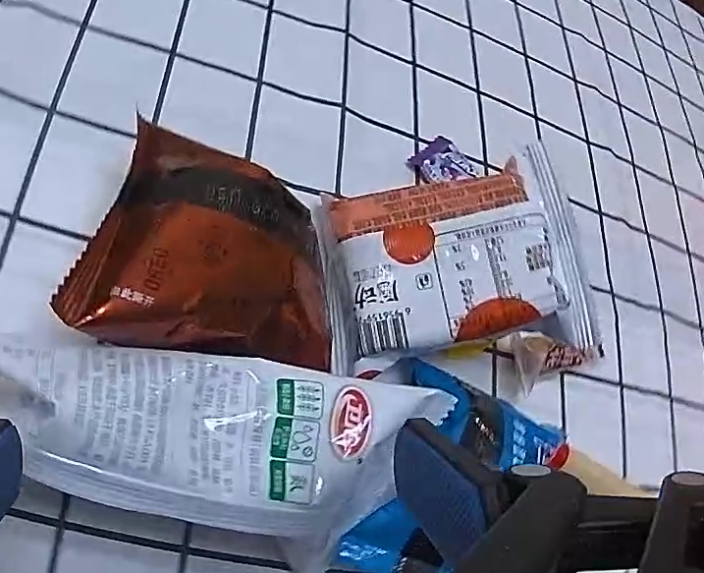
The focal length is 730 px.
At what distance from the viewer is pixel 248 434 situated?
0.17 meters

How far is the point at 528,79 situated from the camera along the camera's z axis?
37.9 cm

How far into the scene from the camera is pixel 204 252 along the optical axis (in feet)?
0.59

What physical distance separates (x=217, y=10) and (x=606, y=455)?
25.1 cm

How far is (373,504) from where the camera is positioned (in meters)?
0.21

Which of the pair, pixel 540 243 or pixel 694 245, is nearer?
pixel 540 243

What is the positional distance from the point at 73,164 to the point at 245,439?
11.9 centimetres

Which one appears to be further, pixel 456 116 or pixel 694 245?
pixel 694 245

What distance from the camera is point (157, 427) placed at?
16.1 cm

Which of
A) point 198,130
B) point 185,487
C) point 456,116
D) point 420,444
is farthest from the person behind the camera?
point 456,116

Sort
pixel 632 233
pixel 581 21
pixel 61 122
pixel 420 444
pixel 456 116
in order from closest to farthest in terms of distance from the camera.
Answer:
1. pixel 420 444
2. pixel 61 122
3. pixel 456 116
4. pixel 632 233
5. pixel 581 21

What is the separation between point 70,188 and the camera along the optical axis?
228 millimetres

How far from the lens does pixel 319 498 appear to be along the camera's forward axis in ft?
0.59

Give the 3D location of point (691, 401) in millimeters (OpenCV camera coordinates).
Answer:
(173, 57, 339)

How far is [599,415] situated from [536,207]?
4.34 inches

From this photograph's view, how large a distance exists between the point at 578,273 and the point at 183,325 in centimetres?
13.6

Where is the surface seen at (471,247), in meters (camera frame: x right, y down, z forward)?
(0.040, -0.013, 0.240)

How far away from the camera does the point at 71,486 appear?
152 millimetres

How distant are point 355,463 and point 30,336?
10.2 cm

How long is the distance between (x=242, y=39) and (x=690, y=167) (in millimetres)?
299

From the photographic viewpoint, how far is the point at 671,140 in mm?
432

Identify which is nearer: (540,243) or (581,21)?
(540,243)

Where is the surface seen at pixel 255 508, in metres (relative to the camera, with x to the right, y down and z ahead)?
(-0.022, 0.053, 0.170)
